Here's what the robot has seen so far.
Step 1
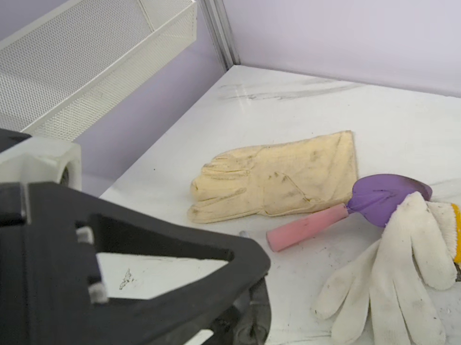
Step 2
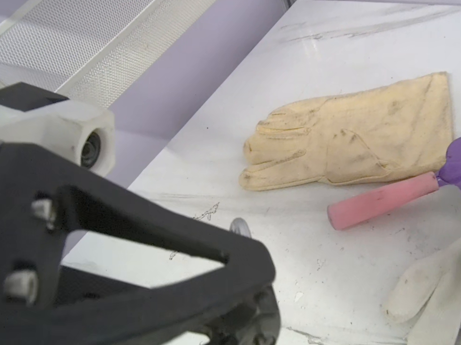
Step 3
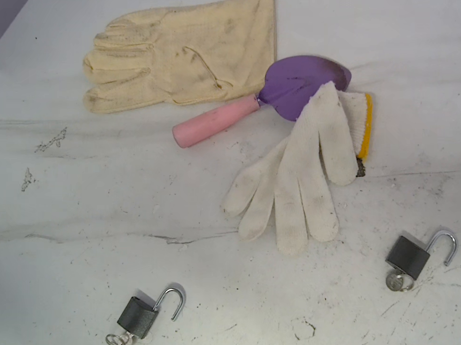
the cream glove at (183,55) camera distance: 0.396 meters
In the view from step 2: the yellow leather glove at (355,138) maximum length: 0.242 meters
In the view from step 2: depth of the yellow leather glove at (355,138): 0.368 meters
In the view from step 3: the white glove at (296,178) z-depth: 0.333 meters
